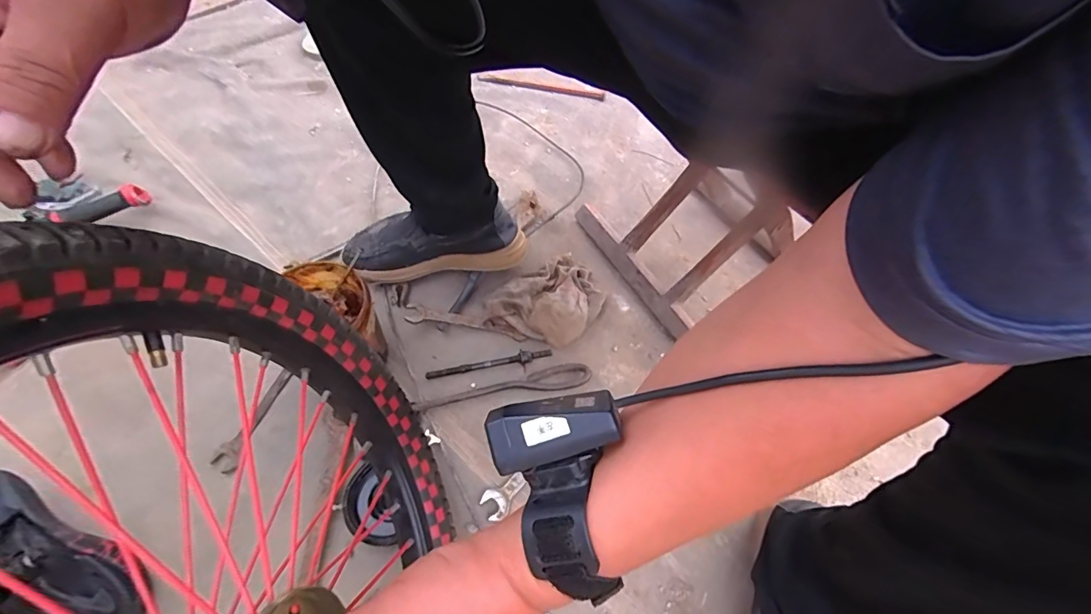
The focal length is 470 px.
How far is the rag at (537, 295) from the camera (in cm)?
66.2
